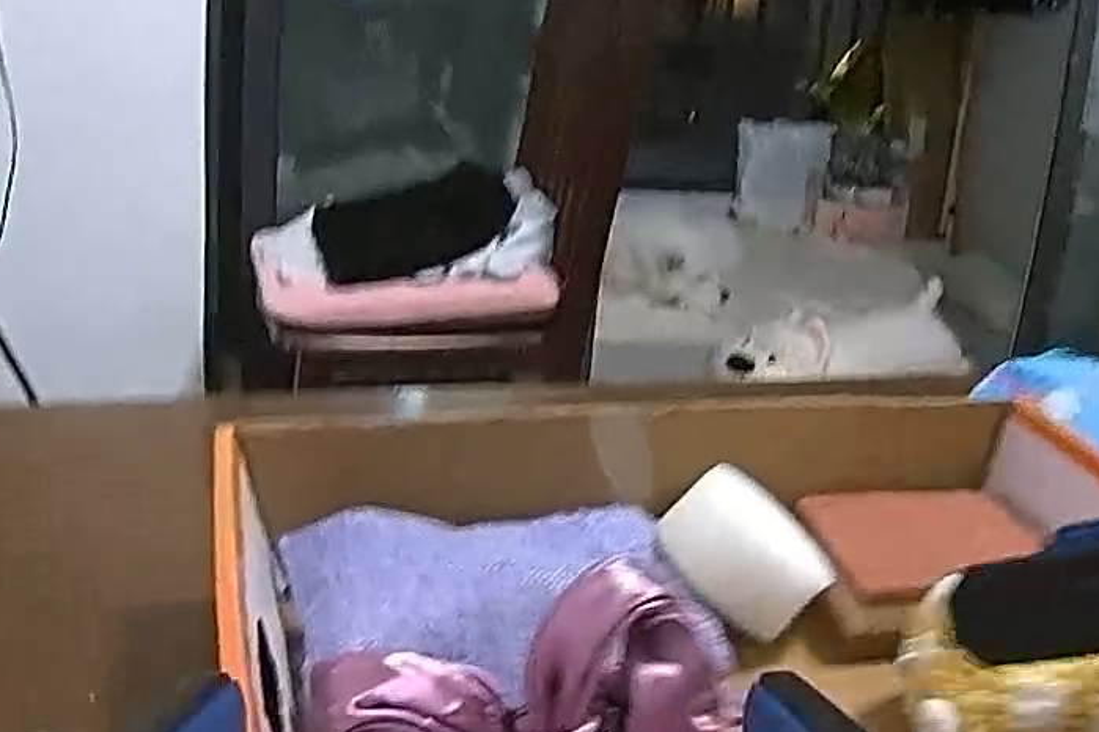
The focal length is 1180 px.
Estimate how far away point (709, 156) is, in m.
3.704
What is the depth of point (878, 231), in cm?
361.5
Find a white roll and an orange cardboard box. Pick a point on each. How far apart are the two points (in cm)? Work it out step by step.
White roll: at (741, 563), depth ≈ 39.2 cm
Orange cardboard box: at (236, 555), depth ≈ 31.9 cm
Offset in the image plane ≈ 15.5 cm
Depth offset = 39.2 − 31.9 = 7.3 cm
Distance = √(offset in the image plane² + depth offset²) = √(15.5² + 7.3²) = 17.1 cm
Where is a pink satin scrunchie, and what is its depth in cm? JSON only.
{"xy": [507, 695], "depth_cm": 33.5}
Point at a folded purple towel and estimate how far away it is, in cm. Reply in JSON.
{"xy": [455, 570], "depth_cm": 36.8}
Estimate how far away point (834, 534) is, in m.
0.426
